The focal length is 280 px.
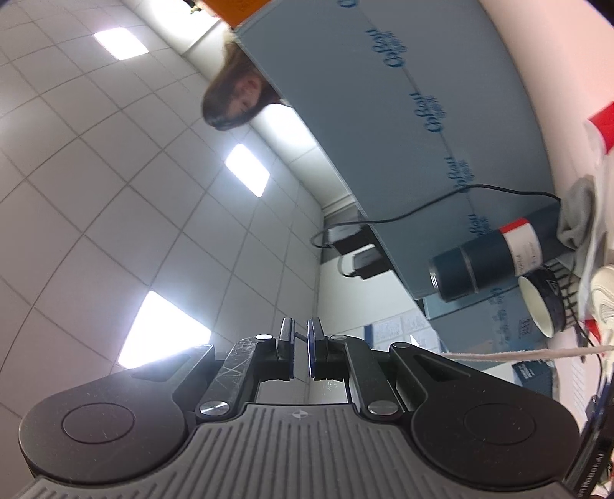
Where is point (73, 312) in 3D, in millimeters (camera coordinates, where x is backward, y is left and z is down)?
(-1280, 1319, 331)

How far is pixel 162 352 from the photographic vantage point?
1.70 metres

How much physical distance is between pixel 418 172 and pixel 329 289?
3333 millimetres

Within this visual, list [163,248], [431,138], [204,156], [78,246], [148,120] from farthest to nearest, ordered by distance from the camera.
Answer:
[204,156] → [148,120] → [163,248] → [78,246] → [431,138]

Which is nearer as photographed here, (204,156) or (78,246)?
(78,246)

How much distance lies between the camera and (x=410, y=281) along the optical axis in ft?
1.38

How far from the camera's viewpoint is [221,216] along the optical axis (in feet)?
8.96

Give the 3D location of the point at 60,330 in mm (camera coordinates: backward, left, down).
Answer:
(-1170, 1346, 421)

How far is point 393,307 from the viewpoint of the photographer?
2.80 m

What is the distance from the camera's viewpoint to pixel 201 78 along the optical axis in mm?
3355

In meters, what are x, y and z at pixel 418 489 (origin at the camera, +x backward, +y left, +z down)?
(-0.032, -0.020, 0.039)

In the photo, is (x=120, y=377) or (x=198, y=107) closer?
(x=120, y=377)

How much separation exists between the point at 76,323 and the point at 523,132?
196.0cm

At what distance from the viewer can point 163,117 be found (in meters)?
2.50

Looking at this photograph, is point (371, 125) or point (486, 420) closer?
point (486, 420)

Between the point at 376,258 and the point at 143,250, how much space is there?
1.86 meters

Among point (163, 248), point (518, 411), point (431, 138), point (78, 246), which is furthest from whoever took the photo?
point (163, 248)

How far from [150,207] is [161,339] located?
104.4 cm

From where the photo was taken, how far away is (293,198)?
13.643ft

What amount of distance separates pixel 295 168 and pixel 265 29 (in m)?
4.31

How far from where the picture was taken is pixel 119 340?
148.2cm

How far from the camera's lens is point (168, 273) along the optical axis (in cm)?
200.2

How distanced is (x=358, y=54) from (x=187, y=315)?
2066mm
